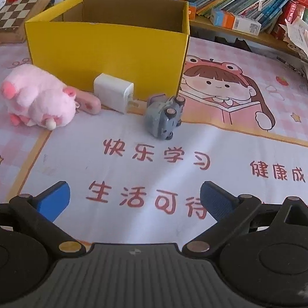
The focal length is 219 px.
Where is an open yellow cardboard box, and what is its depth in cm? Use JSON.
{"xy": [109, 54], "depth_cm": 28.3}
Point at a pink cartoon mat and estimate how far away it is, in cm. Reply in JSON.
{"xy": [141, 159], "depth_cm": 26.0}
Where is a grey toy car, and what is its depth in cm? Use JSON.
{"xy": [164, 117], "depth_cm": 25.5}
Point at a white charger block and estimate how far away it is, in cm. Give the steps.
Location: (113, 91)
Edges: (93, 86), (132, 99)
Size in the image = sqrt((132 - 93)^2 + (99 - 86)^2) = 41 px
Actual size: about 5.8 cm
Distance = focal length * actual size / size in the image = 219 * 5.8 / 41 = 31.0 cm
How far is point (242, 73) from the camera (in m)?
0.422
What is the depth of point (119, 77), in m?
0.308
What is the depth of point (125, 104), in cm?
29.7
